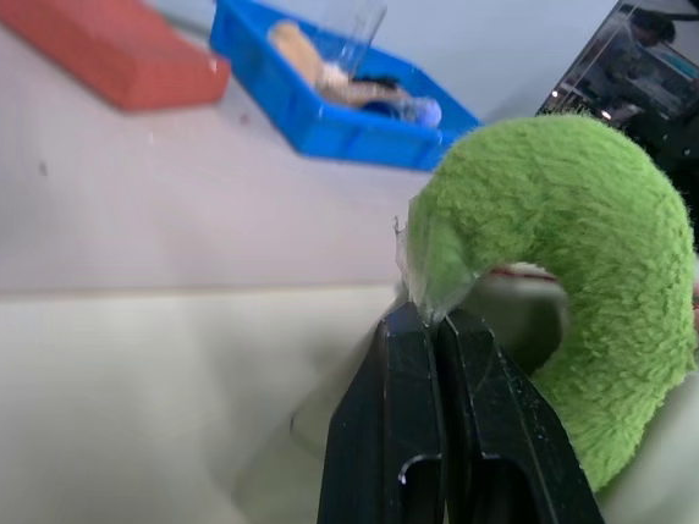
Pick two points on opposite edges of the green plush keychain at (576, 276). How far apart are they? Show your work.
True size ~ 5.8 cm
Edges: (451, 146), (679, 384)
Size in the image = sqrt((679 - 451)**2 + (384 - 146)**2) = 330 px
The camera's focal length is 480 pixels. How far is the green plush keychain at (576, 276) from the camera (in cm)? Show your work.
Distance from the camera = focal length * true size / size in the image = 480 * 5.8 / 330 = 8.4 cm
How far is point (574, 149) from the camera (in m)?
0.083
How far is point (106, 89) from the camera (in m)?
0.363
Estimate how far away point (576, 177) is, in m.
0.082
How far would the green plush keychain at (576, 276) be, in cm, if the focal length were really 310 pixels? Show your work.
Distance from the camera = focal length * true size / size in the image = 310 * 5.8 / 330 = 5.4 cm
